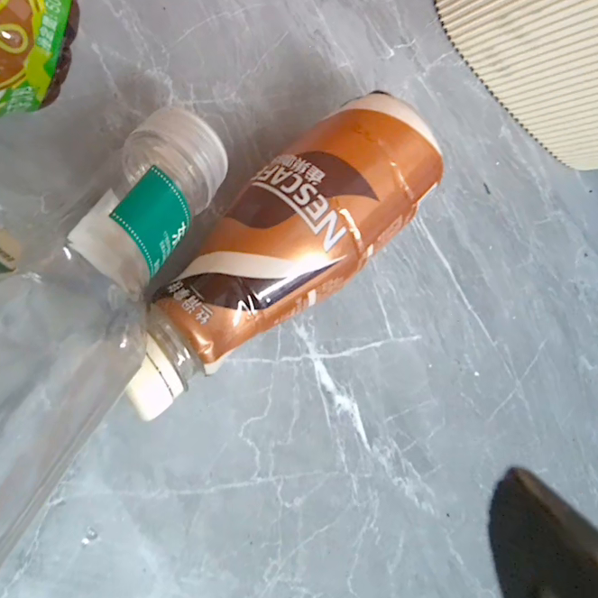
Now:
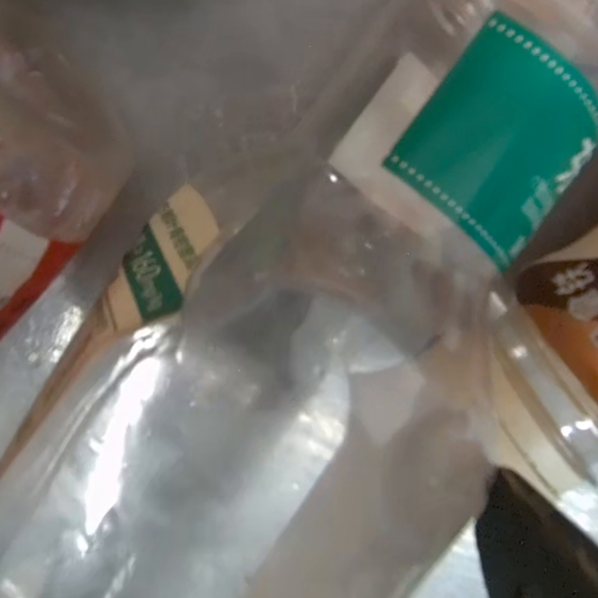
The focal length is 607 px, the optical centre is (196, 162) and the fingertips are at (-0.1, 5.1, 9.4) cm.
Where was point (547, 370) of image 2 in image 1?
[166, 328]
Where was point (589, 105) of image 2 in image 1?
[185, 210]
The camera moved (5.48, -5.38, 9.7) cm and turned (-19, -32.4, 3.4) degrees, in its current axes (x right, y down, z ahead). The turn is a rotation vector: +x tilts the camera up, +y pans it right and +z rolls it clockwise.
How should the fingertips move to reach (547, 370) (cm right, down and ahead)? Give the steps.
In image 1: (166, 328)
Lens distortion: small
With the camera's turn undone = (166, 328) rotated by (19, 32.4, -3.4) degrees = (543, 116)
Shift in y = 116 − 370 = -254 px
Pixels from centre = 116 − 162 = -46 px
Depth = (focal length × move down − pixels from centre × move ahead) / shift = (607 × (-5.38) − (-46) × 9.7) / (-254) = (-3265.66 − (-446.2)) / (-254) = -2819.46 / (-254) = 11.1 cm
Right of the camera ≈ 6.4 cm
Down from the camera ≈ 3.6 cm
From the fingertips = (right, down, depth) − fingertips = (6.4, 3.6, 11.1) − (-0.1, 5.1, 9.4) = (6.5, -1.5, 1.7) cm
Would closing now pinch that exact spot? no
